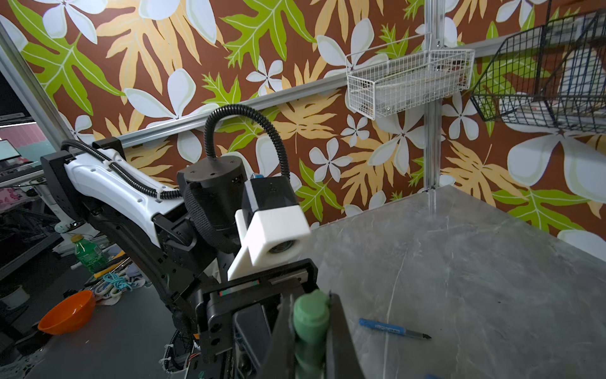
(1) Please tell me the depth of the spot at pixel (134, 329) as seen from the camera. In inches, please.
Solution: 21.3 in
(2) Tell me which of the spot at pixel (274, 164) and the spot at pixel (418, 97) is more distant from the lens.
Solution: the spot at pixel (274, 164)
(3) Range to the spot at pixel (101, 109) (inches)?
Solution: 20.9 in
(4) Which is nearer in depth, the spot at pixel (359, 158) or the spot at pixel (168, 180)?
Solution: the spot at pixel (168, 180)
(5) Check: the spot at pixel (204, 72) nearer than 13 in to camera?
Solution: no
